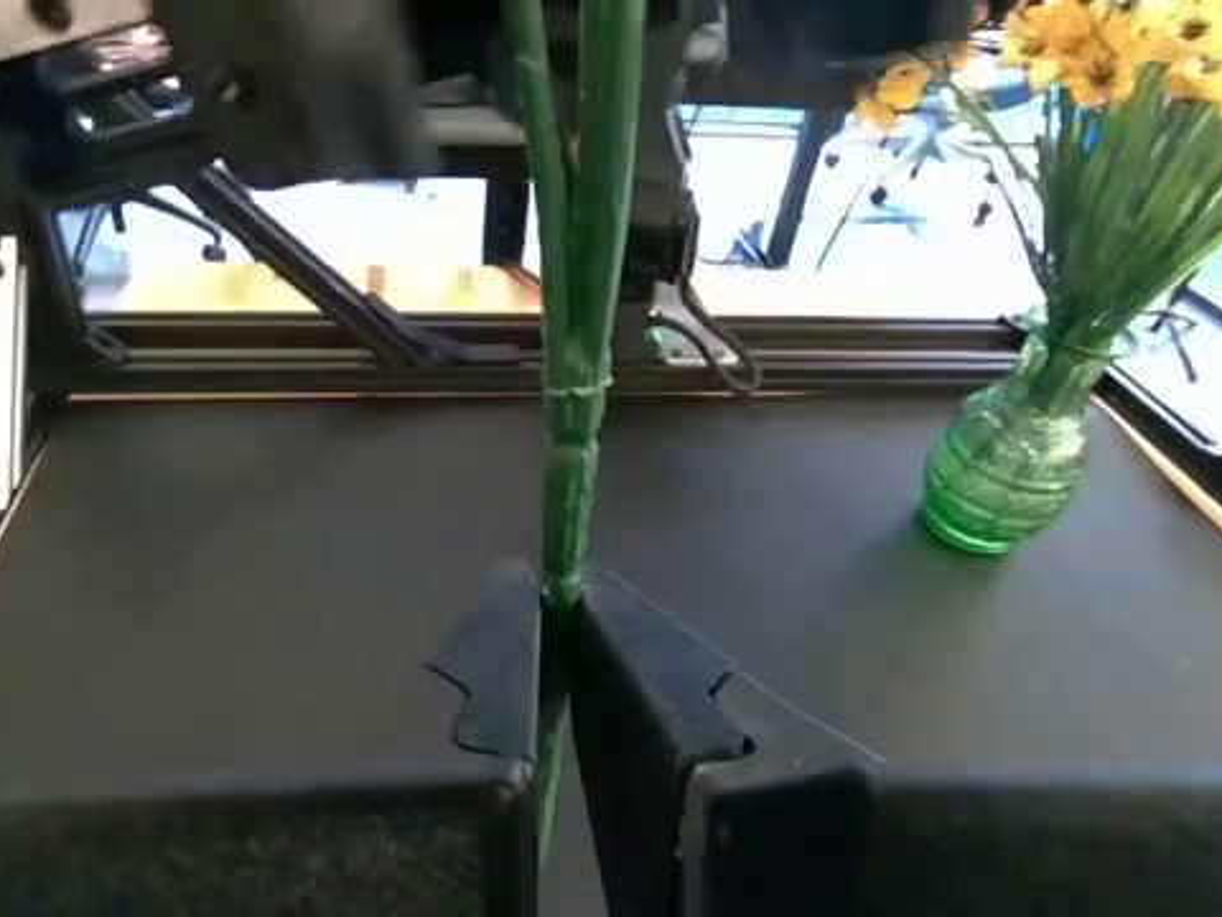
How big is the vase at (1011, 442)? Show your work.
Physical span: about 12.6 cm
Endpoints: (979, 553), (1043, 333)
Span in pixels = sqrt((1043 - 979)^2 + (553 - 333)^2) = 229 px
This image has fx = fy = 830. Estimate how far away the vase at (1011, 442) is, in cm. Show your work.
Depth = focal length * physical span / span in pixels = 830 * 12.6 / 229 = 45.7 cm
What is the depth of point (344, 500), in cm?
47.7
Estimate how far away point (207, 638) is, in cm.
39.6
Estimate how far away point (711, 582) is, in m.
0.444
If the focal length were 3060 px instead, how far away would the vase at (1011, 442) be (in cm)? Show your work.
Depth = focal length * physical span / span in pixels = 3060 * 12.6 / 229 = 168.4 cm
